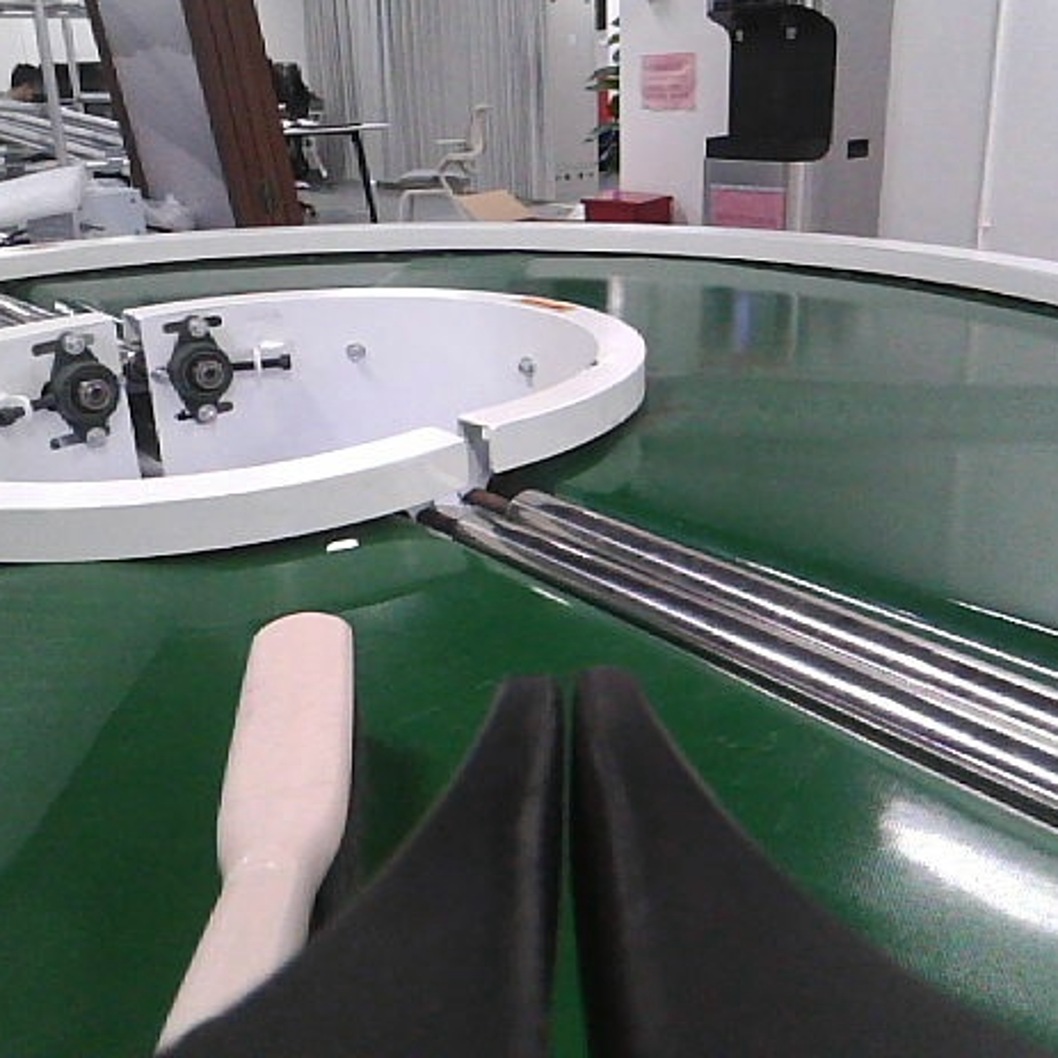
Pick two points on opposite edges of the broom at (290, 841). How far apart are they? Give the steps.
Physical size ≈ 3.4 cm
Edges: (218, 825), (334, 851)
Size in pixels = sqrt((334 - 218)^2 + (851 - 825)^2) = 119 px
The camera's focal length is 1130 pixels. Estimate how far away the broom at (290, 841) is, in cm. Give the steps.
Distance from the camera = focal length * physical size / size in pixels = 1130 * 3.4 / 119 = 32.3 cm
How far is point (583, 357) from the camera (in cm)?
95.5
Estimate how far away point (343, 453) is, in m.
0.663
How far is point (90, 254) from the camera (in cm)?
153.7
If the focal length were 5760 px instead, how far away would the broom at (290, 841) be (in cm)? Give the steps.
Distance from the camera = focal length * physical size / size in pixels = 5760 * 3.4 / 119 = 164.6 cm
